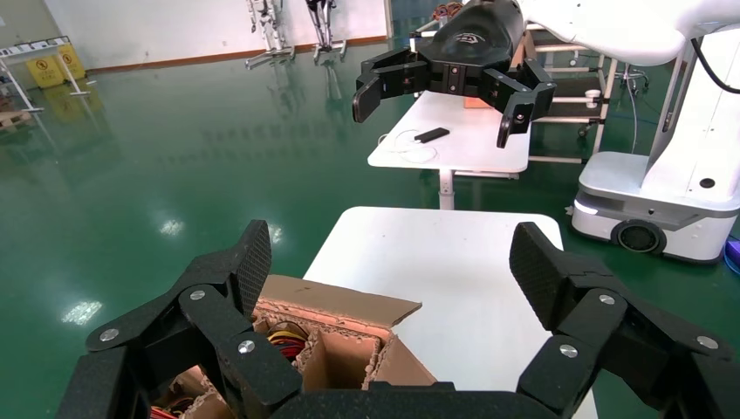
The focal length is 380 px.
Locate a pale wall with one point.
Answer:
(174, 26)

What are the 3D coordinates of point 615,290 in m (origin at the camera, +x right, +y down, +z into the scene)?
(0.073, 0.023, 0.112)

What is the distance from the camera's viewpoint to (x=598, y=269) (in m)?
0.124

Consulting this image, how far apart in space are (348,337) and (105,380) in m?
0.358

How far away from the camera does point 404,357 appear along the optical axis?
407 millimetres

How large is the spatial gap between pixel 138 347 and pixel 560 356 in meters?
0.101

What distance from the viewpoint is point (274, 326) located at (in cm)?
46.6

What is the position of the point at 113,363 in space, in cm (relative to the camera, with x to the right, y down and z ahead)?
(-5.8, 3.4, 8.5)

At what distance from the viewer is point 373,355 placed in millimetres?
399

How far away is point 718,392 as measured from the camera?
0.261 feet

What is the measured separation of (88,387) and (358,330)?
36.1cm

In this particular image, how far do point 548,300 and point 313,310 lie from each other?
0.351 metres

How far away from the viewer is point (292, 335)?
1.498 feet

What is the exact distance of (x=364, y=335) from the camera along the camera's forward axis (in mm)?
418

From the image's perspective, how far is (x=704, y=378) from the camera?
8.2 cm
